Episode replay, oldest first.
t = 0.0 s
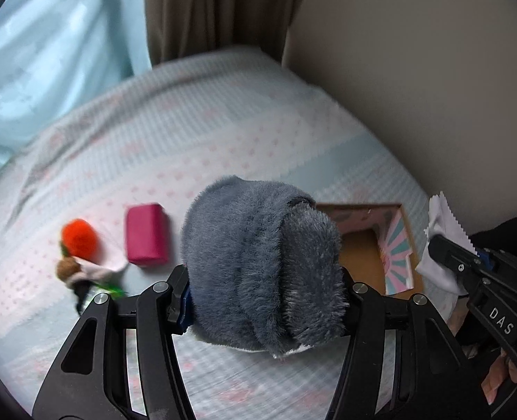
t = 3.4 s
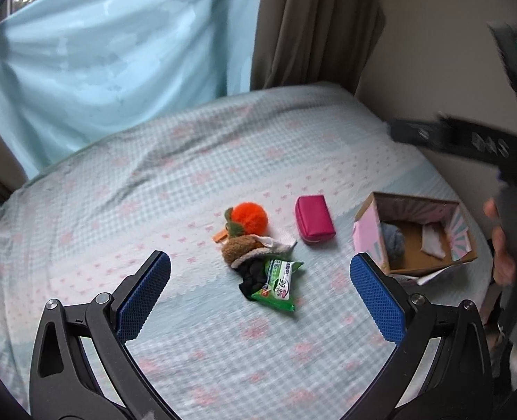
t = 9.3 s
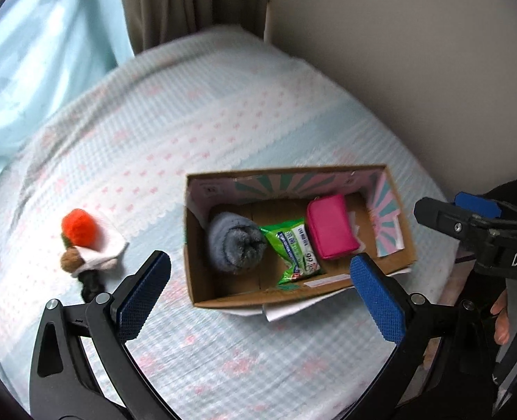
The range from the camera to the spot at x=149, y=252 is 334 mm.
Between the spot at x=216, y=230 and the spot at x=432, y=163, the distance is 681 mm.
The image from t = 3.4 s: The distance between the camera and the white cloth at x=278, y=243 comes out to 384 mm.
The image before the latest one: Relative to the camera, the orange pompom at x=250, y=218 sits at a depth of 393 mm.
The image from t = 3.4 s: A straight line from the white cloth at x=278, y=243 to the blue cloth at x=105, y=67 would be 857 mm long.
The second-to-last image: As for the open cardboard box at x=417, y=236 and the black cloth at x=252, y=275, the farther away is the open cardboard box.
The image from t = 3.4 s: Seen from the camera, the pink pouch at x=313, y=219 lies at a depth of 422 mm.
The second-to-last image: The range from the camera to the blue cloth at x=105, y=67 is 509 mm.
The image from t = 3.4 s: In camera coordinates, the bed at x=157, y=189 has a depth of 479 mm.
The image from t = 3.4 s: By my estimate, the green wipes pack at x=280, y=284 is 343 mm from the camera.
